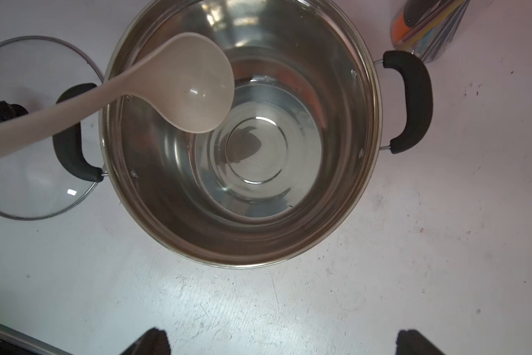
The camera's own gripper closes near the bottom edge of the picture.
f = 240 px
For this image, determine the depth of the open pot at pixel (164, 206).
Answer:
256 mm
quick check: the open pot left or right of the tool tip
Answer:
left
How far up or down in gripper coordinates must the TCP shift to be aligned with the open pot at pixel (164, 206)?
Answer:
down 24 mm
